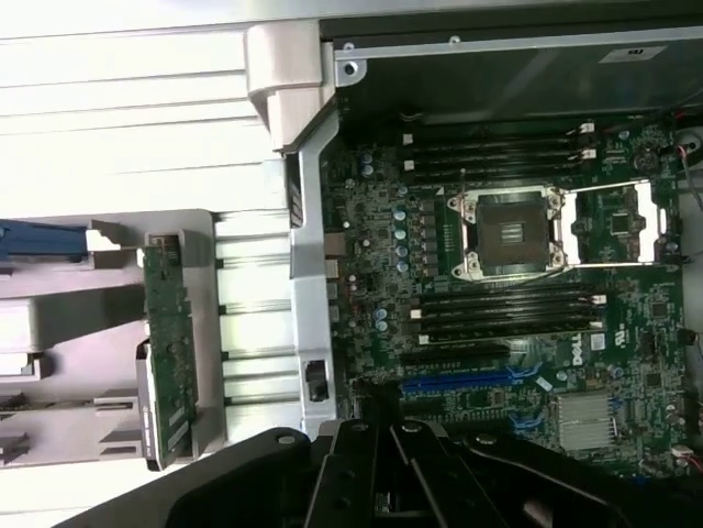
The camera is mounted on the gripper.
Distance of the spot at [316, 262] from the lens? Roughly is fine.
21 cm
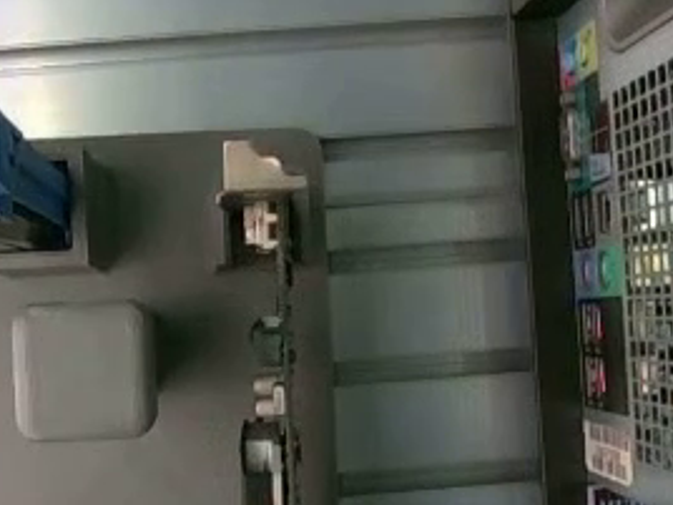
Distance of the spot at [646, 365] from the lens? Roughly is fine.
30 cm
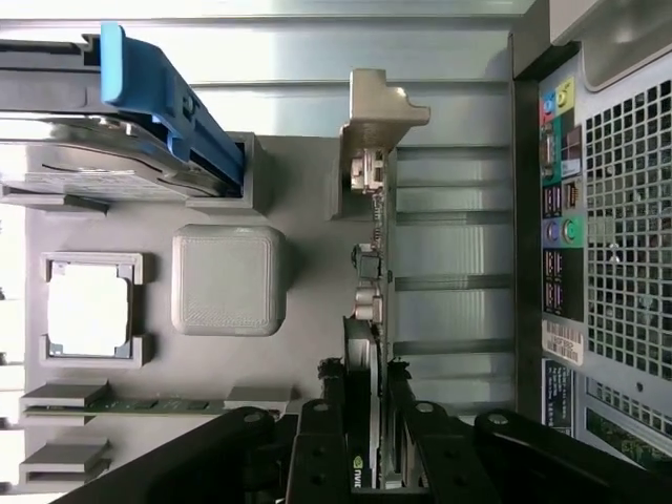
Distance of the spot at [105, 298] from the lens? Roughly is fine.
23 cm
